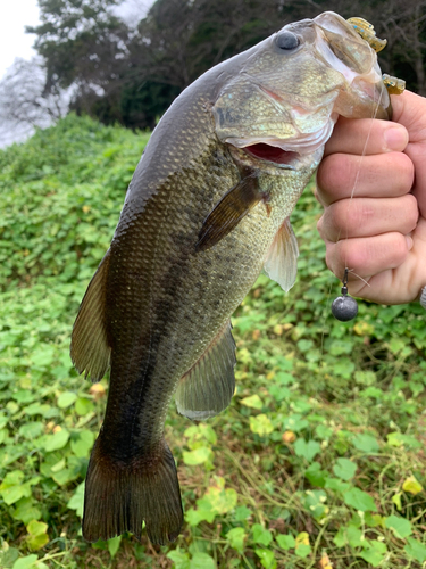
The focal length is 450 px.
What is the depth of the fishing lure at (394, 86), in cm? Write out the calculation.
Edge pixels: (364, 19), (347, 320)
Real size ~ 13.3 cm
Size in the image = sqrt((364 - 347)**2 + (320 - 19)**2) = 301 px
Depth = focal length * real size / size in the image = 450 * 13.3 / 301 = 19.9 cm
